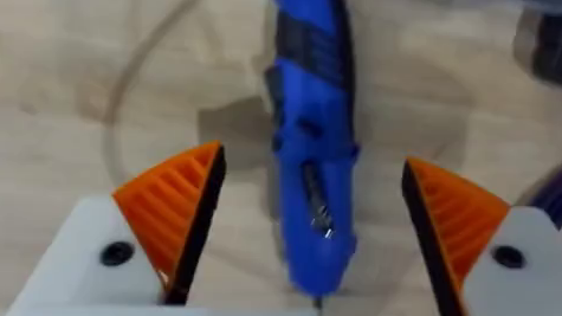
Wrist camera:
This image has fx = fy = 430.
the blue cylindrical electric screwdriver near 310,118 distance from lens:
251 mm
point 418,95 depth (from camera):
290 mm
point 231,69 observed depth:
277 mm
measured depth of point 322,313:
330 mm
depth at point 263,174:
297 mm
